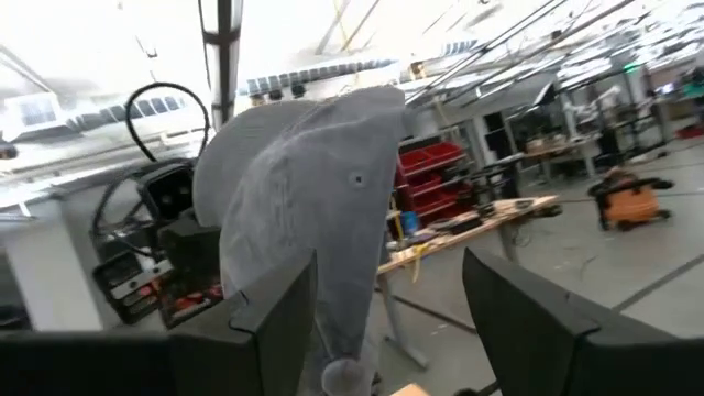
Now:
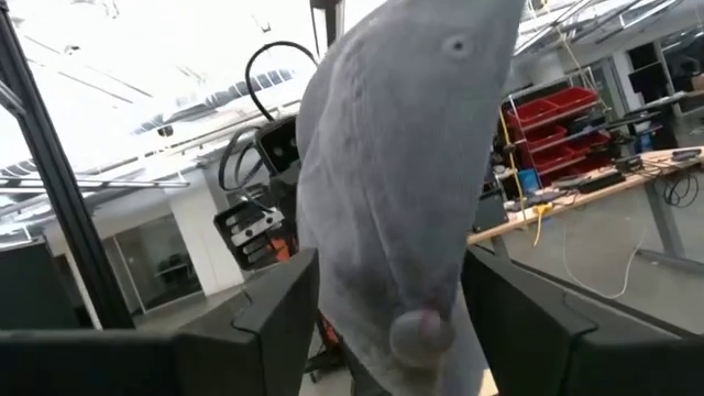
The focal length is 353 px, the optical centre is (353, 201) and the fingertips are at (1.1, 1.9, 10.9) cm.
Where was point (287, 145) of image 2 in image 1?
[177, 192]
